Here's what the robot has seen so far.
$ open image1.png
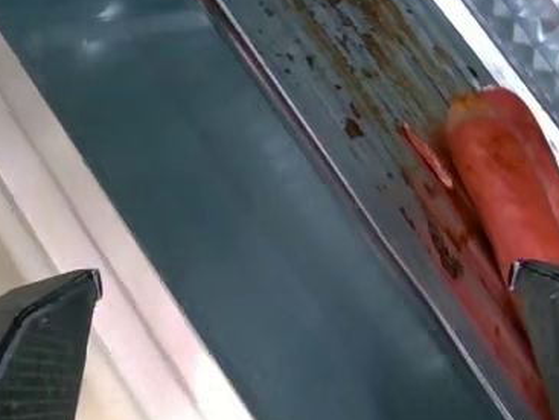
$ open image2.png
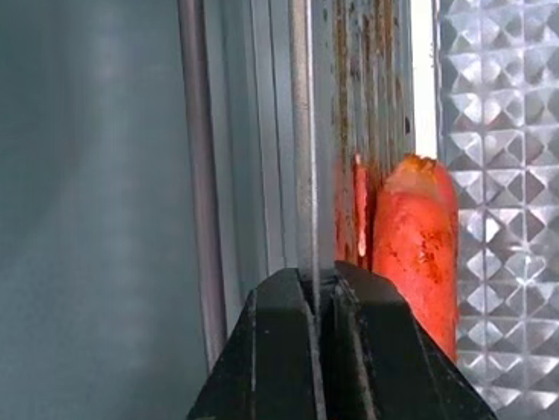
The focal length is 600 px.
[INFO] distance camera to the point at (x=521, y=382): 10 inches
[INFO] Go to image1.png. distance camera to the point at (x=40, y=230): 6 inches
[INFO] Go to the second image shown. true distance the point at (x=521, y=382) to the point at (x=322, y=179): 9 inches
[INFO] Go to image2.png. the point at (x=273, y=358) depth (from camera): 3 inches
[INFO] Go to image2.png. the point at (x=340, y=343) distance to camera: 3 inches
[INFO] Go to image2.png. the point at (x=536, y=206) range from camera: 10 inches
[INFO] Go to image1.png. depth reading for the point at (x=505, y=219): 7 inches
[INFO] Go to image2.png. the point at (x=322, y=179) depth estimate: 4 inches
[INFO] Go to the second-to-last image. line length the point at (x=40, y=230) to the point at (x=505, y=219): 5 inches
